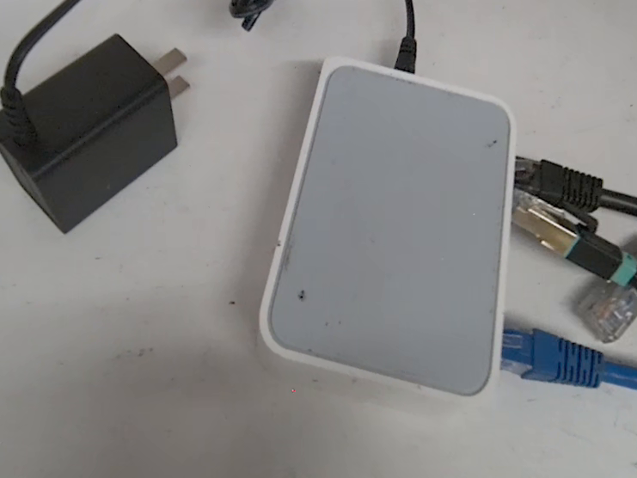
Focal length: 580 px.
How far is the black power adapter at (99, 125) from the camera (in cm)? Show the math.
True size: about 5.4 cm
Endpoints: (18, 180), (173, 76)
Size in the image = sqrt((173 - 18)^2 + (180 - 76)^2) = 187 px
Depth = focal length * true size / size in the image = 580 * 5.4 / 187 = 16.7 cm
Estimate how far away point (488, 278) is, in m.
0.17
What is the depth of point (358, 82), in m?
0.20
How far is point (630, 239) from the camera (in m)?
0.21
